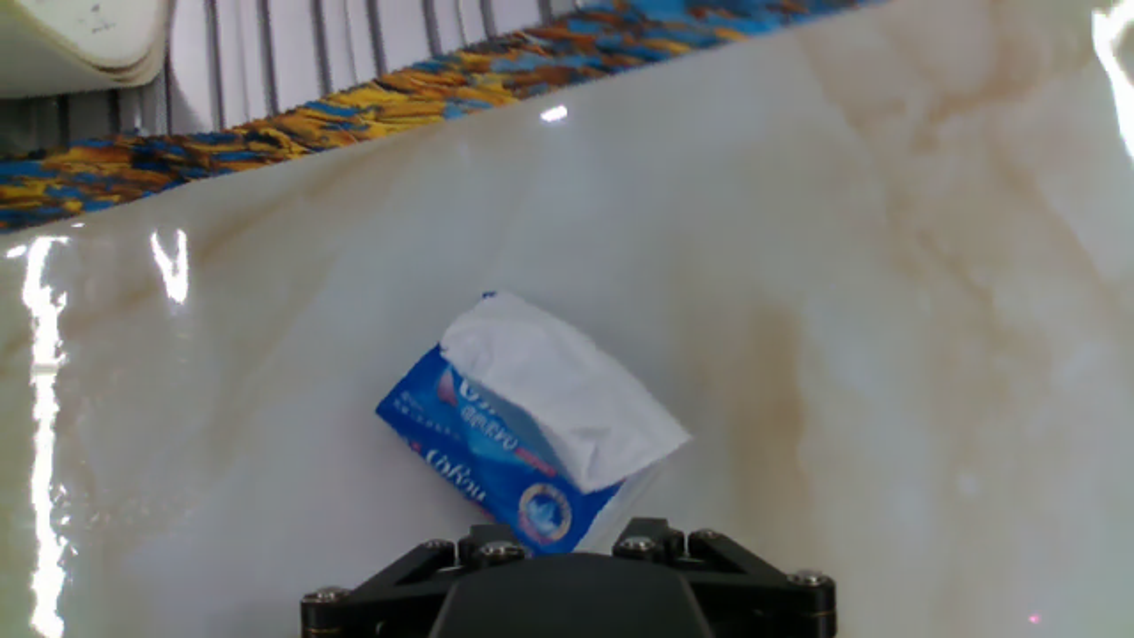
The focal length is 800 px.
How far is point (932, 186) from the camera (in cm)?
47.3
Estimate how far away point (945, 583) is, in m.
0.424
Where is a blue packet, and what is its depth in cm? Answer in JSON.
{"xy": [498, 463], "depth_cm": 41.8}
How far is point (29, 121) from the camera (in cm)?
56.7
